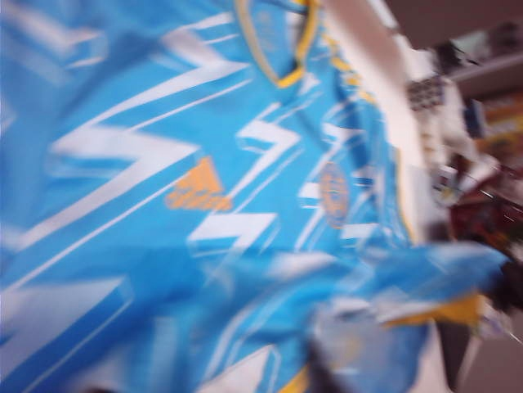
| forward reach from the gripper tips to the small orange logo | 5 in. |
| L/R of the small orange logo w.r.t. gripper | Left. |
